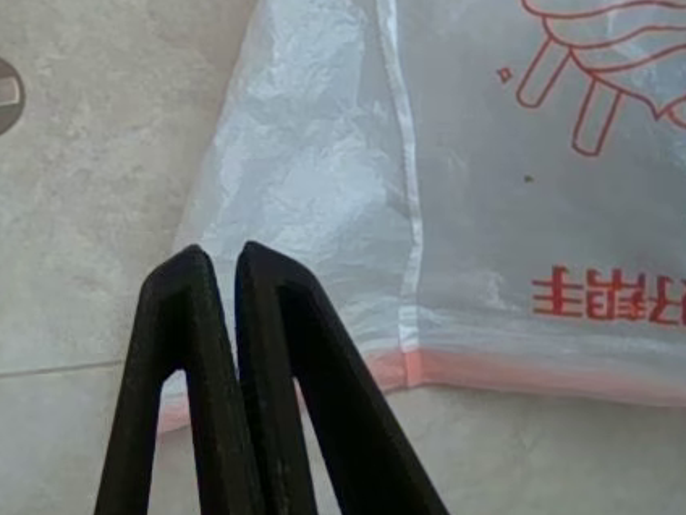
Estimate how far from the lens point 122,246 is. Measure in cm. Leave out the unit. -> 66.4
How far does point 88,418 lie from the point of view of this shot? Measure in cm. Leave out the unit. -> 63.0
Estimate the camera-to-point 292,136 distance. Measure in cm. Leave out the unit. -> 61.9
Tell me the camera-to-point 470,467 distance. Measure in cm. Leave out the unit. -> 66.6
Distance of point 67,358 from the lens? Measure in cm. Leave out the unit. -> 63.7
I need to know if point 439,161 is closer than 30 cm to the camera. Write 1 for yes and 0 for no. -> 0
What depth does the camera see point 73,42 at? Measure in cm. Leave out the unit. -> 69.6
